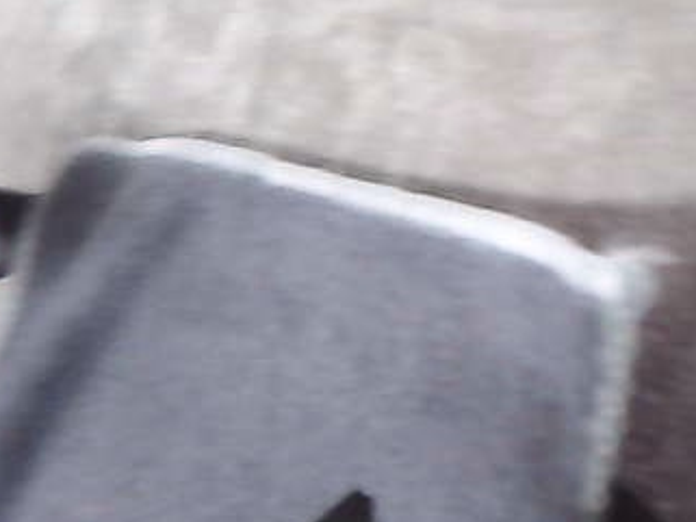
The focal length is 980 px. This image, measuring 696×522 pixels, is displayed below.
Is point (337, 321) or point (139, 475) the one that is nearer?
point (337, 321)

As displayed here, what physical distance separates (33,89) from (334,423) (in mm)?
222

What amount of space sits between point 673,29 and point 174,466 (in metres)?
0.14

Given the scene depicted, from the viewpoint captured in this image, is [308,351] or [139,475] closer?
[308,351]

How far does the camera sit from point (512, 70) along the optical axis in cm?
17.0

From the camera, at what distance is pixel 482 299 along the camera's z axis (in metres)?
0.16

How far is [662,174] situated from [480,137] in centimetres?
4.1

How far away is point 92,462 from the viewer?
0.840 ft

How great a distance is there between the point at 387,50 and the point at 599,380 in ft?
0.30

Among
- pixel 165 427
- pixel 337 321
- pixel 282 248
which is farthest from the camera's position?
pixel 165 427

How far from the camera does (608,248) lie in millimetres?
144

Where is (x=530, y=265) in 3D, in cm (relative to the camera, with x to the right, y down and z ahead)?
(2.8, 0.1, 15.1)

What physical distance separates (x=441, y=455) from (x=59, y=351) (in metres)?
0.15

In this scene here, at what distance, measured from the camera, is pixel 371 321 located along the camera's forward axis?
180 mm

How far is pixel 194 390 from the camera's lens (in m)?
0.23

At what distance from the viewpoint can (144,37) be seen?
0.29 metres

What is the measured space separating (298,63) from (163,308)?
0.07 metres

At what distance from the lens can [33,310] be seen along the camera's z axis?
11.48 inches

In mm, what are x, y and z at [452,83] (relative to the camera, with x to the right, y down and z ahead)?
(19, -33, 182)

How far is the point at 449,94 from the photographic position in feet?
0.60

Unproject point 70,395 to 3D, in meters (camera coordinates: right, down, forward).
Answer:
(-0.073, 0.036, 0.272)

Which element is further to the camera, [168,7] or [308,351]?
[168,7]

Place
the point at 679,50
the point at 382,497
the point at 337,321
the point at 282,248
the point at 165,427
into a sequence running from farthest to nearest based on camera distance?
the point at 165,427, the point at 282,248, the point at 337,321, the point at 382,497, the point at 679,50
